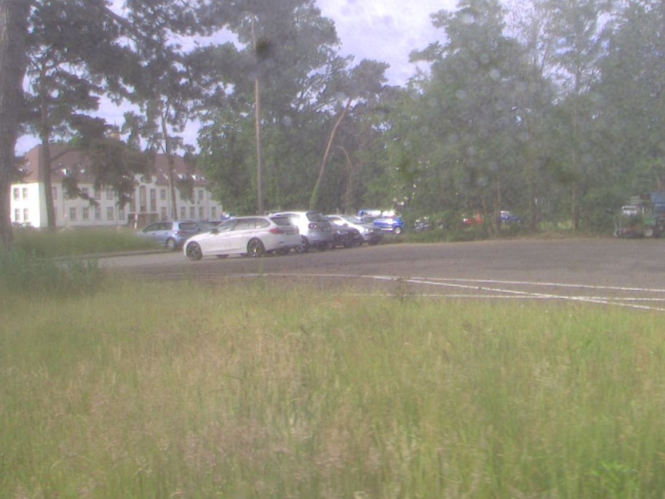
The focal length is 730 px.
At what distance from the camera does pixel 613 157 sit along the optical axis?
27.2 metres

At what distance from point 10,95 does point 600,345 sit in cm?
1168

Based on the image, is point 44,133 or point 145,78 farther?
point 44,133

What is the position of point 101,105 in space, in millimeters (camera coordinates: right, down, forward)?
(-14014, -8417, 44390)

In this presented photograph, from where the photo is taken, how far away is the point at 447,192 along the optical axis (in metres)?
31.2

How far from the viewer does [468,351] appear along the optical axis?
5.18 m

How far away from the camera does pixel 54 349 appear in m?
6.63

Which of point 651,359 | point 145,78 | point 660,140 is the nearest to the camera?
point 651,359

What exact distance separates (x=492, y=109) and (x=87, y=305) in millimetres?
24603

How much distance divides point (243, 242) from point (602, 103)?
1350cm

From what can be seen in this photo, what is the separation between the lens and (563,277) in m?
12.9

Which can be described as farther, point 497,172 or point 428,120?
point 428,120

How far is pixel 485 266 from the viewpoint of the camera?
50.6ft

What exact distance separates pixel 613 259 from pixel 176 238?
25.0m

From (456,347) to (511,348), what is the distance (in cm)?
41

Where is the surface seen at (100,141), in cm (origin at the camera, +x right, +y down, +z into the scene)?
(-1254, -564, 3961)

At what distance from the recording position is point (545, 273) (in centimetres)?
1373

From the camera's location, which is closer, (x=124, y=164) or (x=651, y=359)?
(x=651, y=359)

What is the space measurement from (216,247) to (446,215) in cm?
915

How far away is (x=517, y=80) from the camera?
31.9 m

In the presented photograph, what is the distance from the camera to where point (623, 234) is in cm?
2795

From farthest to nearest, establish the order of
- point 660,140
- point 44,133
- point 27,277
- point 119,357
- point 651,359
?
point 44,133 → point 660,140 → point 27,277 → point 119,357 → point 651,359

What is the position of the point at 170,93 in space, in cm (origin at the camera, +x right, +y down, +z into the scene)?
(-419, -390, 1894)
